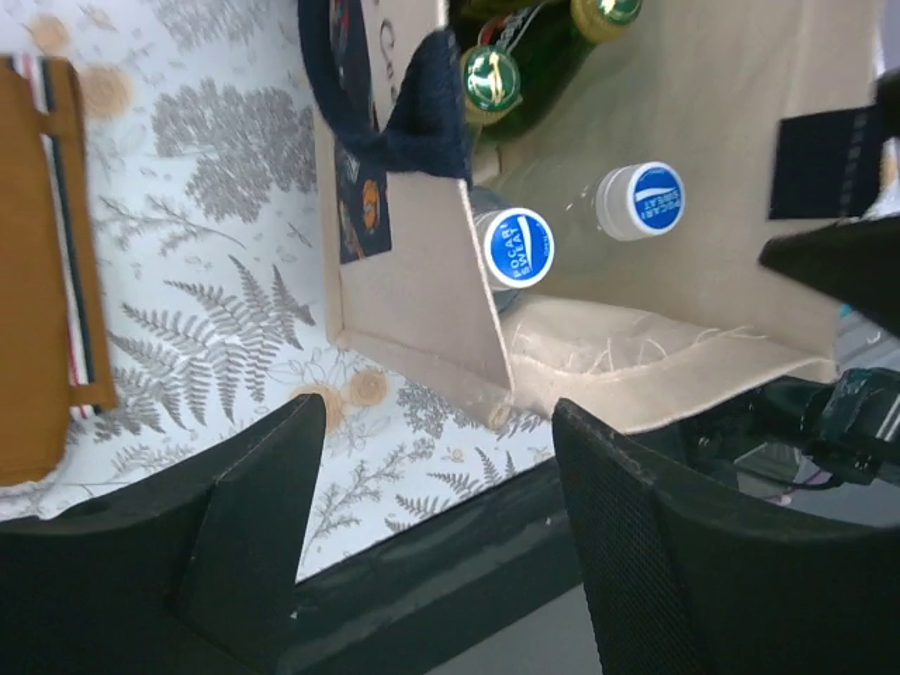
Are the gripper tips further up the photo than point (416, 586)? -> yes
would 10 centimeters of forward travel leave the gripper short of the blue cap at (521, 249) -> no
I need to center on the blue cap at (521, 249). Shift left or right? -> right
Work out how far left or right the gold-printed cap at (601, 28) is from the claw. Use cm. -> right by 7.0 centimeters
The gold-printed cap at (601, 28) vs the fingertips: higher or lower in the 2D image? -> higher
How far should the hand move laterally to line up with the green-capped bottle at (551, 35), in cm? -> right by 5.4 centimeters
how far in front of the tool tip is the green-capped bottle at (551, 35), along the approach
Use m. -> approximately 0.198 meters
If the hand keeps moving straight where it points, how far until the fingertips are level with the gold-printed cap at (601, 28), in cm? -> approximately 17.1 centimeters
